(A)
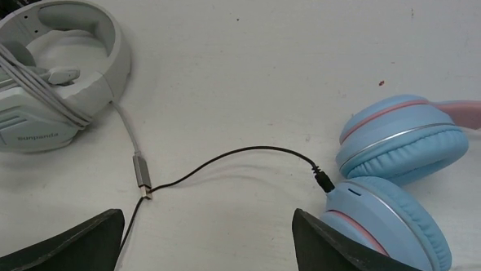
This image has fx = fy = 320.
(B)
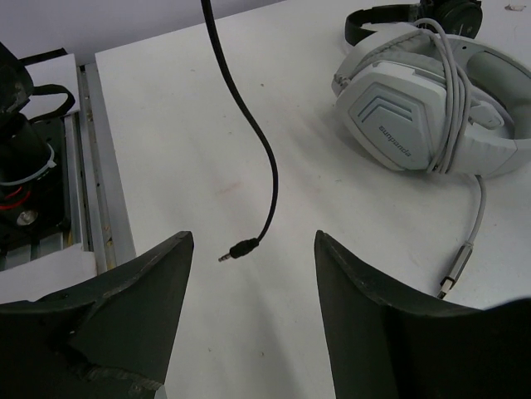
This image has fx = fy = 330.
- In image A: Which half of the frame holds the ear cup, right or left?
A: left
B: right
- B
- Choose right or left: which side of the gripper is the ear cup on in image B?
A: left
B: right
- B
